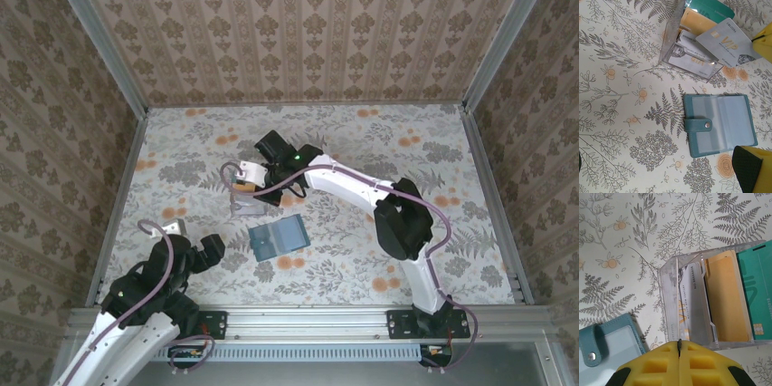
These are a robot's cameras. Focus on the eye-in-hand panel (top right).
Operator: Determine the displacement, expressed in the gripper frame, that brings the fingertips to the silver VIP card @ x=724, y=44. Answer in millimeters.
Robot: 98 mm right; 42 mm up; 161 mm forward.
